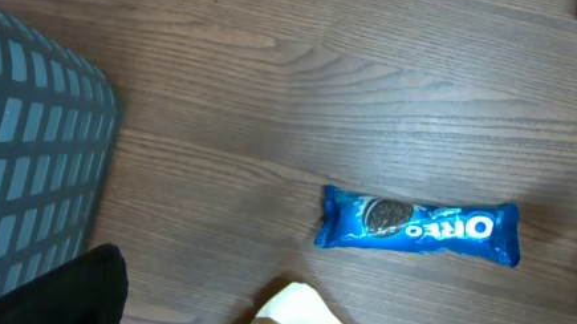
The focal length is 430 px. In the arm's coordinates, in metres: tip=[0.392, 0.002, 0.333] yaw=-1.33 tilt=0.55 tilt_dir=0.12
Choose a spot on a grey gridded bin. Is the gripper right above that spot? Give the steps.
Grey gridded bin: pixel (19, 102)
Where the gripper would land: (321, 180)
Offset right in the picture ≈ -0.172 m
Offset up in the picture ≈ 0.053 m
Picture right, in the arm's axes = (cos(yaw), sin(yaw)) = (cos(-1.33), sin(-1.33)) = (0.238, -0.971)
Picture up, in the arm's axes = (-sin(yaw), cos(yaw)) = (0.971, 0.238)
Move = offset right × picture right + offset up × picture up = -0.172 × (0.238, -0.971) + 0.053 × (0.971, 0.238) = (0.011, 0.180) m
New position = tip + move = (0.392, 0.002) + (0.011, 0.180) = (0.403, 0.182) m
Distance to move = √(0.011² + 0.180²) = 0.180 m
Lined up (within 0.02 m)? 0.180 ≥ 0.02, so no
